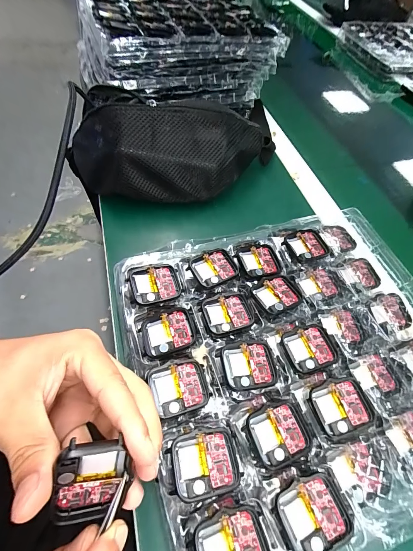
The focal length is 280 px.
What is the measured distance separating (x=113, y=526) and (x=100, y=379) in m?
0.074

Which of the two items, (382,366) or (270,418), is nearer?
(270,418)

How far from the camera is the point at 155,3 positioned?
0.451 meters

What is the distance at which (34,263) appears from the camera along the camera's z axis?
1.141 meters

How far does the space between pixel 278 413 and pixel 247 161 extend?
324mm

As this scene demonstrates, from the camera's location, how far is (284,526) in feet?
0.581

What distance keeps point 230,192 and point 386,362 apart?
0.275 meters

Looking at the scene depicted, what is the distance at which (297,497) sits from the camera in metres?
0.186

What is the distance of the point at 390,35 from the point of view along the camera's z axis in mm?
756

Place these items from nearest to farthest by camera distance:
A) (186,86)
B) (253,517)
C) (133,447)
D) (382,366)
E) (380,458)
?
(133,447) → (253,517) → (380,458) → (382,366) → (186,86)

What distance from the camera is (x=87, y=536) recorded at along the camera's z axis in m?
0.143

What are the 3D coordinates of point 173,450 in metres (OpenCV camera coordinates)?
(-0.022, 0.118, 0.189)

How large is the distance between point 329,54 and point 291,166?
2.347 feet

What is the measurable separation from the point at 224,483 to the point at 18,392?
0.454 ft

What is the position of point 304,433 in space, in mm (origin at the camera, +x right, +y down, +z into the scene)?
(73, 117, 208)

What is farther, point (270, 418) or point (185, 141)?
point (185, 141)

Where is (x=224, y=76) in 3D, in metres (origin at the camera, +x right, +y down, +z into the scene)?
(0.030, -0.321, 0.451)

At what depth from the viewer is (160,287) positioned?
0.260 m

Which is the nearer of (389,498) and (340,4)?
(389,498)

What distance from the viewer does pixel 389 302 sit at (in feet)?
0.932

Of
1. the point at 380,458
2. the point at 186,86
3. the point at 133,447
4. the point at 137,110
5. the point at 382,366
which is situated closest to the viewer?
the point at 133,447

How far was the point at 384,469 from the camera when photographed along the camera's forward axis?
20.4cm

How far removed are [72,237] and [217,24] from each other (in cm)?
102.3
